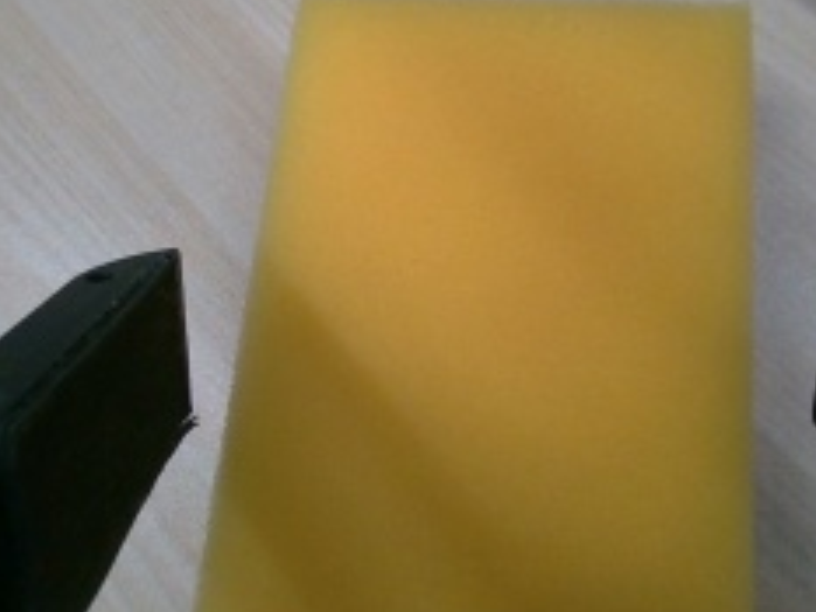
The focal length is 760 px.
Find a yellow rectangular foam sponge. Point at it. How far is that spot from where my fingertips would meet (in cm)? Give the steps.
Where the fingertips would meet: pixel (486, 274), depth ≈ 11.2 cm
Yellow rectangular foam sponge: pixel (485, 484), depth ≈ 9.9 cm
Ahead = object depth - fingertip depth = 9.9 - 11.2 = -1.3 cm
Right of the fingertips ≈ -0.1 cm
Down from the fingertips ≈ 2.7 cm
Straight-line distance = √(ahead² + right² + down²) = √((-1.3)² + (-0.1)² + 2.7²) = 3.0 cm
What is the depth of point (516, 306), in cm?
10.5
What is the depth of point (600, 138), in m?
0.110
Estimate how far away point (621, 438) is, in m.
0.099
